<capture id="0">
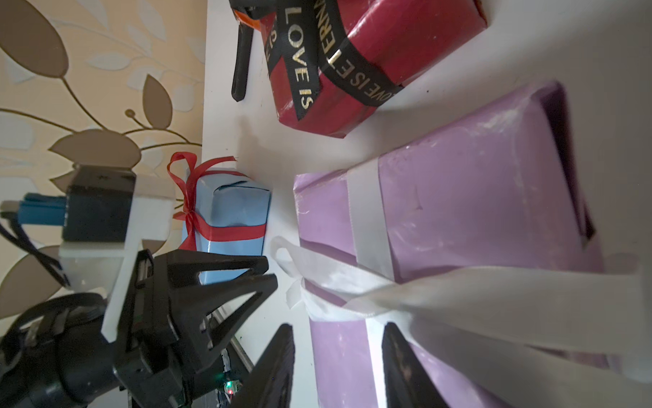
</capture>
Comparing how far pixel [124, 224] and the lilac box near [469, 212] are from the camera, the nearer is the lilac box near [469, 212].
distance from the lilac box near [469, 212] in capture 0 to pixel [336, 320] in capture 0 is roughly 3.8 in
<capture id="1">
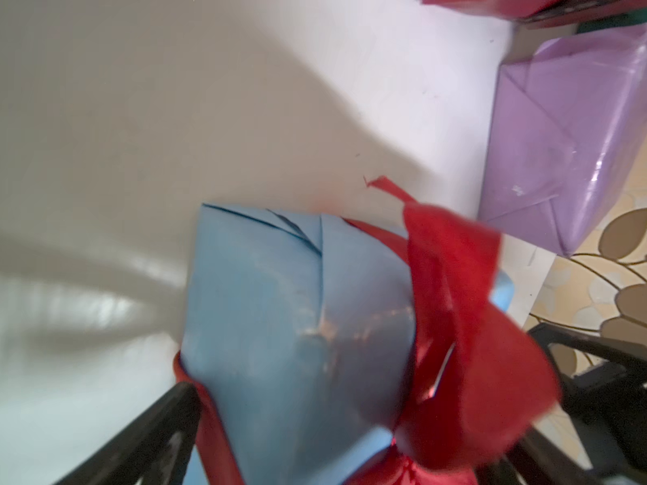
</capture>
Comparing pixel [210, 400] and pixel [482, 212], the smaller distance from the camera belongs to pixel [210, 400].
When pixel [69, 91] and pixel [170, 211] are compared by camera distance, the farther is pixel [170, 211].
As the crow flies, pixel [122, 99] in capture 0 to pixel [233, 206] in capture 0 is 18.9 in.
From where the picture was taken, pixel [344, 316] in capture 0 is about 5.5 in away.
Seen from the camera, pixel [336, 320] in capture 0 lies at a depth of 5.8 in.
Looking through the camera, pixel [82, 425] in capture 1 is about 4.2 in away.
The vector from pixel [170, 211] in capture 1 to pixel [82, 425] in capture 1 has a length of 3.4 in.
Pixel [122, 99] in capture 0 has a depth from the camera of 22.2 in.
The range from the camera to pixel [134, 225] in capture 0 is 6.5 in.
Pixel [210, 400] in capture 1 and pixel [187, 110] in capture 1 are 3.6 in apart.
